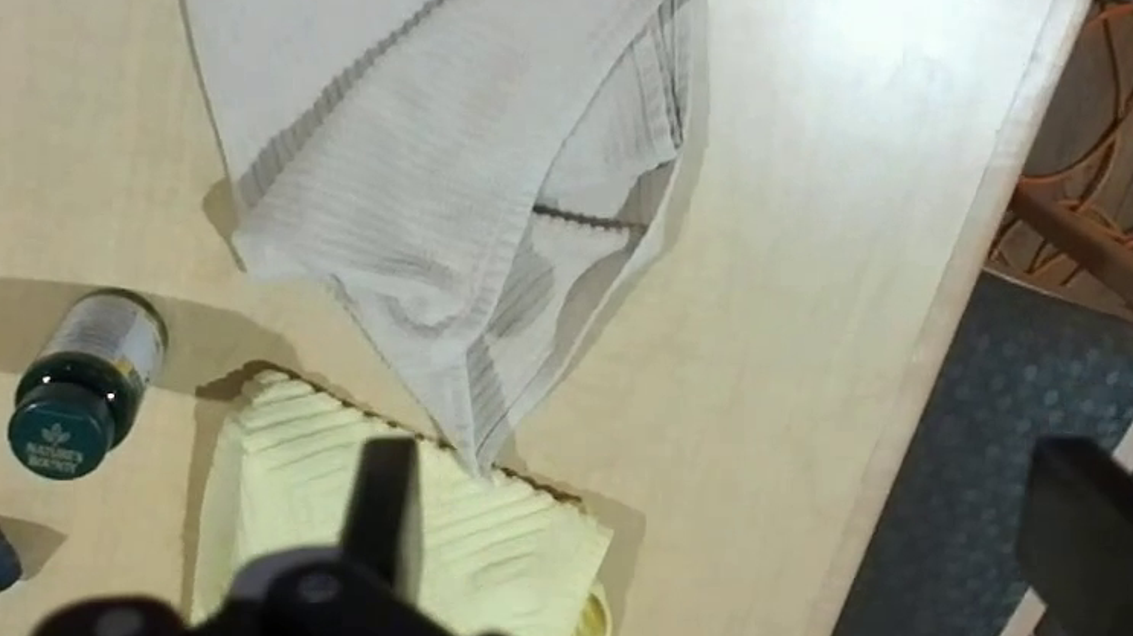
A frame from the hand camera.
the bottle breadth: 4.7 centimeters.
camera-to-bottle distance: 46.8 centimeters.
